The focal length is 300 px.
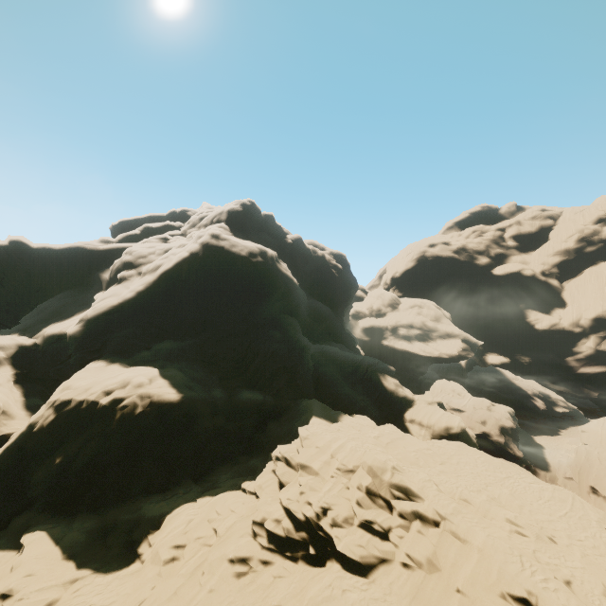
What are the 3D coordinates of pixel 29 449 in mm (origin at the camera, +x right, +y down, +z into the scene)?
(-16637, 8909, 18453)

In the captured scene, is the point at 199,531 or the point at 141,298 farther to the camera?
the point at 141,298

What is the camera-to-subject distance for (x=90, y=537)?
51.3 ft

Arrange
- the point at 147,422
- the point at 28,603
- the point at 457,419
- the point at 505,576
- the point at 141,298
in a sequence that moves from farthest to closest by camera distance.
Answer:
the point at 457,419 → the point at 141,298 → the point at 147,422 → the point at 28,603 → the point at 505,576

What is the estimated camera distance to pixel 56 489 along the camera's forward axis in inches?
675

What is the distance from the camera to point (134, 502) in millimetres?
17766

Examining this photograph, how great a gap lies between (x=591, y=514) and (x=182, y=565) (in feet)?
80.7

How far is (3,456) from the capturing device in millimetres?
18031

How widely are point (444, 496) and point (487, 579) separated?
14.4ft

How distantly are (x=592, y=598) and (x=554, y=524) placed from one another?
7572mm

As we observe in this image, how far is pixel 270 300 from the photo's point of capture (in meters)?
36.8

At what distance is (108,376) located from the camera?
22.3 m

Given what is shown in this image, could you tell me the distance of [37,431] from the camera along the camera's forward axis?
62.1 feet

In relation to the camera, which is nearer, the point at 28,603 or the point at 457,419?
the point at 28,603

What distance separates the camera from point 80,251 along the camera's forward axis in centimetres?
3941

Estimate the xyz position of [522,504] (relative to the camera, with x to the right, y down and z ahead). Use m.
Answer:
(13.23, 12.14, 18.28)

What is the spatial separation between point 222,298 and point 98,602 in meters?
24.3

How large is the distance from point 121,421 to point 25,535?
624cm

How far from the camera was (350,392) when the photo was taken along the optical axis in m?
36.9

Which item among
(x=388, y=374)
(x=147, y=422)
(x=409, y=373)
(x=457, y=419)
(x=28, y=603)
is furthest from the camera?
(x=409, y=373)

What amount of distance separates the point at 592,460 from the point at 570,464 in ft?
9.93

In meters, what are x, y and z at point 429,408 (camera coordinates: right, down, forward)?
(15.20, 12.70, 36.44)

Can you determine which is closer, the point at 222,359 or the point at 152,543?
the point at 152,543
